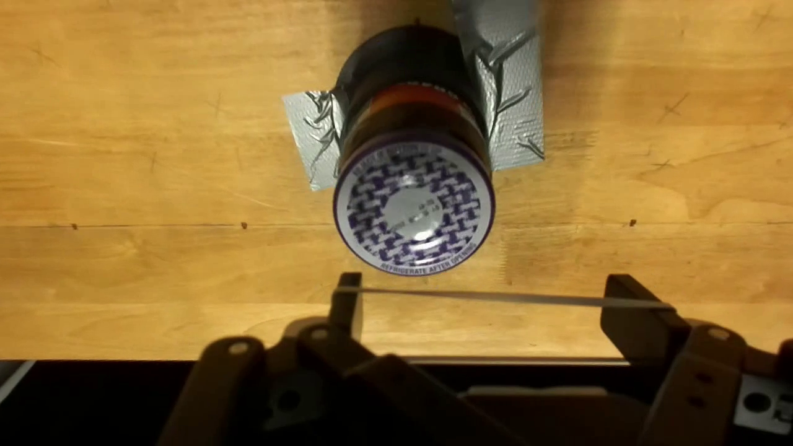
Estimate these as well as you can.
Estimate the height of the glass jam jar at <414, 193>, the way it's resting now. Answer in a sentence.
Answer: The glass jam jar at <414, 193> stands 13.8cm high.
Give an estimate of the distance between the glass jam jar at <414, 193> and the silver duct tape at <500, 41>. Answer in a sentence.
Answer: The straight-line distance between the glass jam jar at <414, 193> and the silver duct tape at <500, 41> is 14.9cm.
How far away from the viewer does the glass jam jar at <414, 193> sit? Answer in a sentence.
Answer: The glass jam jar at <414, 193> appears at a camera distance of 17.8cm.
